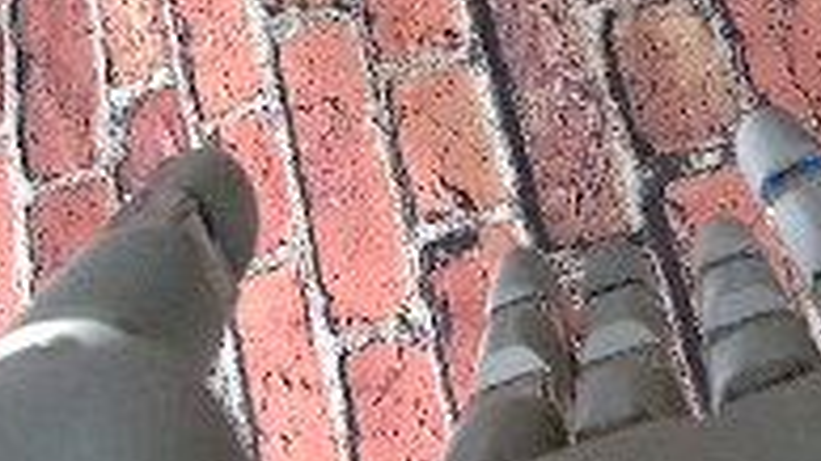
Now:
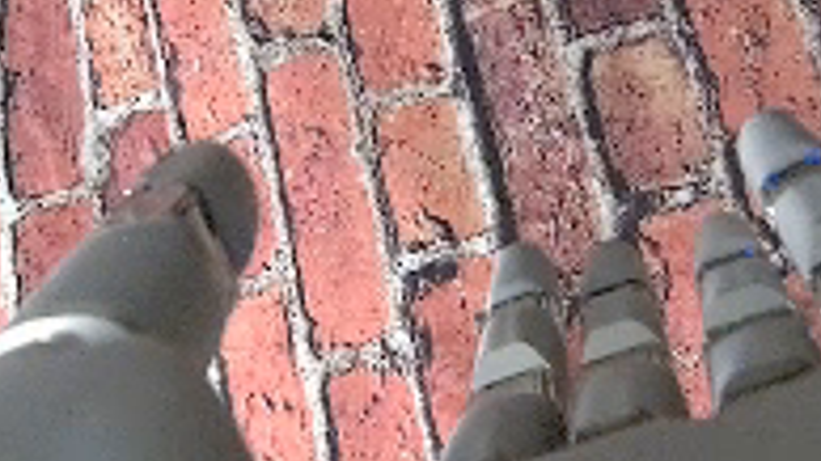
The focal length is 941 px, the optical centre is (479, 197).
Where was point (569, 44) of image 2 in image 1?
[589, 6]
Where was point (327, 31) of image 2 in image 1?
[340, 0]
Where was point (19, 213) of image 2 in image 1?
[33, 194]
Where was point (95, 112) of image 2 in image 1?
[108, 90]
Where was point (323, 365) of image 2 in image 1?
[340, 341]
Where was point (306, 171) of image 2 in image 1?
[321, 142]
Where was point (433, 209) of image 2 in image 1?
[451, 178]
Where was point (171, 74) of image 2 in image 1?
[184, 49]
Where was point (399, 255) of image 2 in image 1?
[417, 226]
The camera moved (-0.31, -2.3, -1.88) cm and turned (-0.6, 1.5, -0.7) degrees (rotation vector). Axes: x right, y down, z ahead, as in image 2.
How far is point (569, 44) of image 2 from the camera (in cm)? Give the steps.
Same point in image 1: (589, 6)
Lens distortion: small, but non-square pixels can throw off triangulation
Estimated depth ~ 57.5 cm
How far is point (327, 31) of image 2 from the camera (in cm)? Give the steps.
Same point in image 1: (340, 0)
Lens distortion: small, but non-square pixels can throw off triangulation
Estimated depth ~ 61.9 cm
